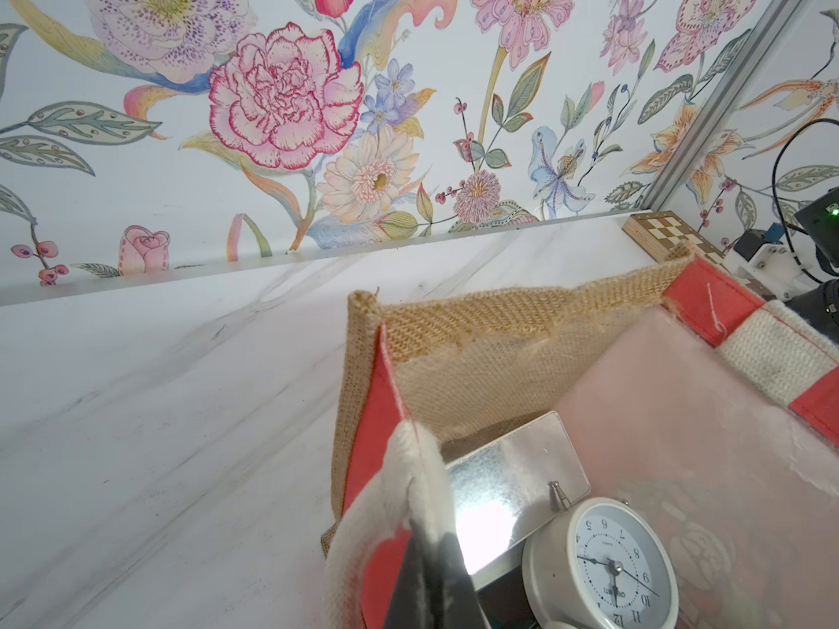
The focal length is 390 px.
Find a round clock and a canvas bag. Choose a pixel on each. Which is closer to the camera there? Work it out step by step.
Round clock: at (597, 567), depth ≈ 21.4 cm
Canvas bag: at (469, 362), depth ≈ 18.1 cm
Depths: 18.1 < 21.4
Closer to the camera: canvas bag
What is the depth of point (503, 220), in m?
0.69
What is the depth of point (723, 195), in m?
0.75
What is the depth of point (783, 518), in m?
0.19
